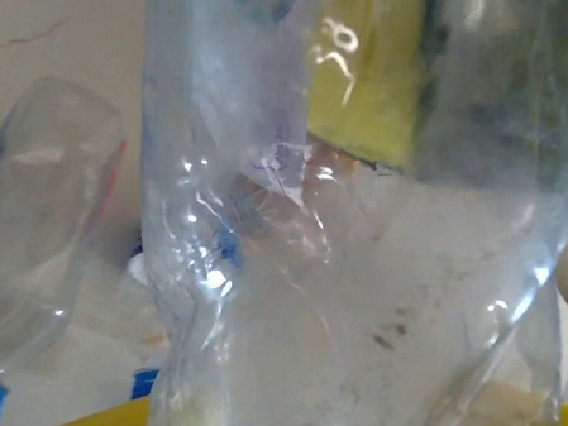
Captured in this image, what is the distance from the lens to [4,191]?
0.213 m

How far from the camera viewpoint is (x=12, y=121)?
0.244 meters

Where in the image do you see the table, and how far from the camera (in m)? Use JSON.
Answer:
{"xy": [33, 24], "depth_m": 0.317}

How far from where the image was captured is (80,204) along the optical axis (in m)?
0.223

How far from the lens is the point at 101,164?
9.32 inches

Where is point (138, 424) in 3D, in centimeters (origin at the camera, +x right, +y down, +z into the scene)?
(-2.1, 3.1, 7.5)

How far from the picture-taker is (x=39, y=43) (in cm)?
31.3

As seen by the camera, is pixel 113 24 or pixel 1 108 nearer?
pixel 1 108

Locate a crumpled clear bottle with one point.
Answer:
[362, 296]

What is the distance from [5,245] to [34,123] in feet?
0.242

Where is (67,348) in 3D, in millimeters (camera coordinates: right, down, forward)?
(-101, 63, 239)

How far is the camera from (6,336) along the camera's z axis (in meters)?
0.186

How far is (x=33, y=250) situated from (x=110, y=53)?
0.185 m

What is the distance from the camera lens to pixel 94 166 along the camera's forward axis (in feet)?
0.769

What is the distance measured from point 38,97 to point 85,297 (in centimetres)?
10.7

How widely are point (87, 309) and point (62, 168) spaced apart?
0.072 m

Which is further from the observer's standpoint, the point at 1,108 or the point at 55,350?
the point at 1,108

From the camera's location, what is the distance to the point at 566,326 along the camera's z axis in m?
0.560

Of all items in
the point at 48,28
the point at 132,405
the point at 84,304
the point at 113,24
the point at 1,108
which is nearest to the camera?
the point at 132,405
